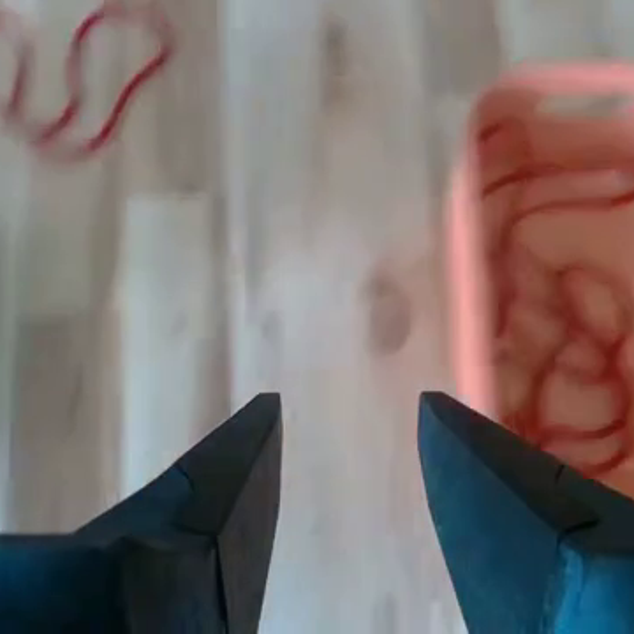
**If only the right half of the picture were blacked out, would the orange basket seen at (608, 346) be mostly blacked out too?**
Yes

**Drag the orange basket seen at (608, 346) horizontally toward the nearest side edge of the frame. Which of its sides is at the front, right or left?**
Right

